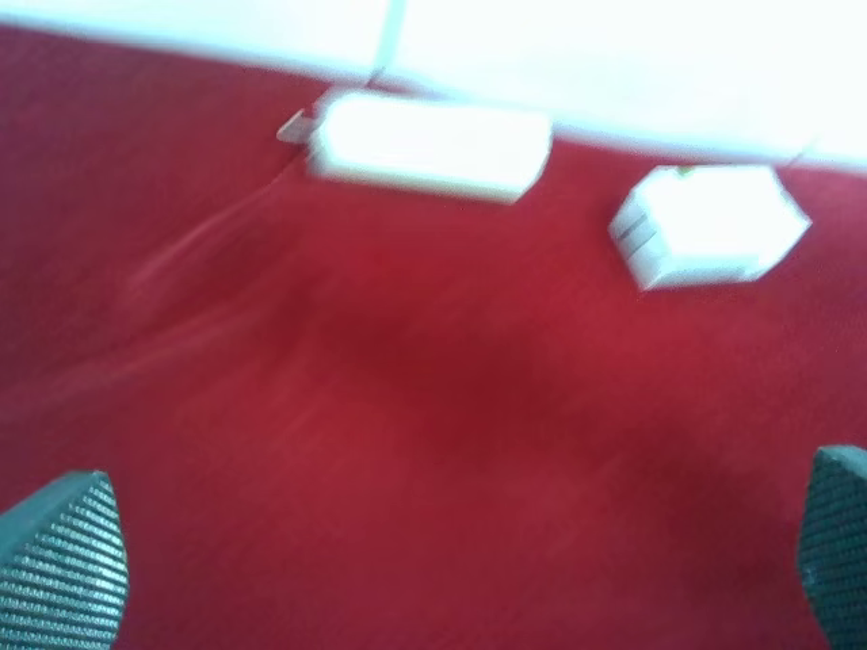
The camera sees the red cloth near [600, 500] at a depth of 470 mm.
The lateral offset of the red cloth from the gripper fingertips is 92 mm to the right.
